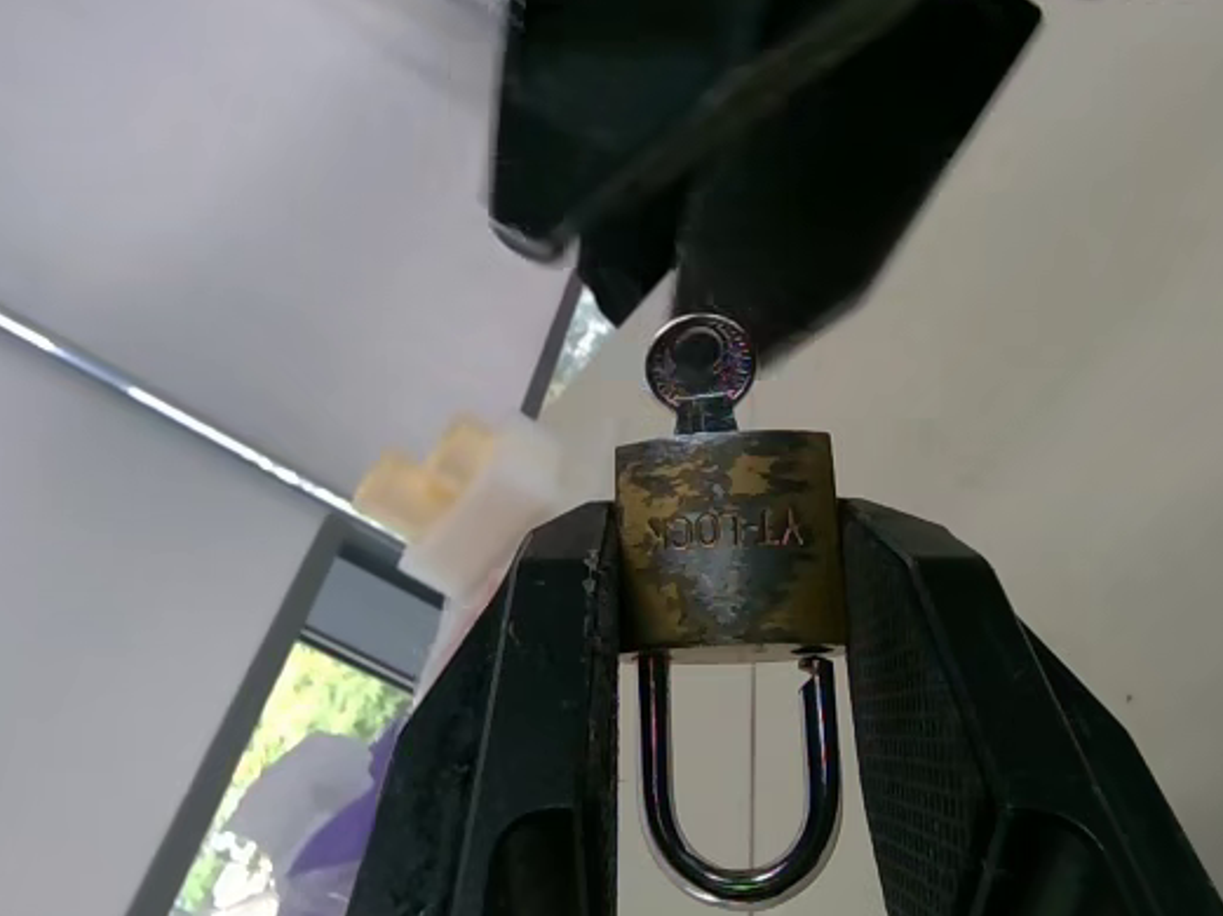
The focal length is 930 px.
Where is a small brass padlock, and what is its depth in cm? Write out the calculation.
Pixel: (724, 508)
Edges: (719, 319), (747, 908)
Size in the image = √((747 − 719)² + (908 − 319)²) = 590 px
Real size ≈ 6.3 cm
Distance from the camera = focal length × real size / size in the image = 930 × 6.3 / 590 = 9.9 cm
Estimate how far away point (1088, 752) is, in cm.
6.2
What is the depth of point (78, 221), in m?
0.906
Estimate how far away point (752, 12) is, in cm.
7.4
